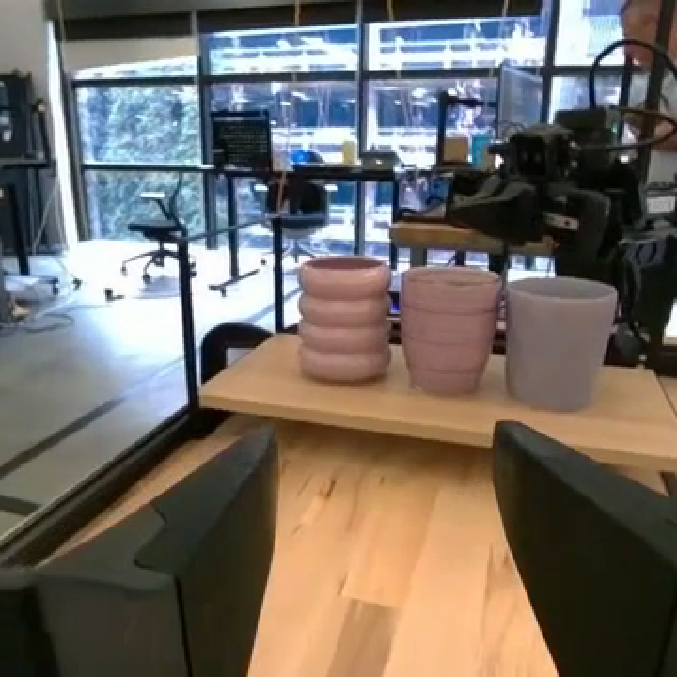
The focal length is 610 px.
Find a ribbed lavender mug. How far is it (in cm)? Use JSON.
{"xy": [452, 294], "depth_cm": 49.7}
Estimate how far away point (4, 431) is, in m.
2.337
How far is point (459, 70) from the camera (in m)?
3.750
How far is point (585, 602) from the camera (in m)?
0.075
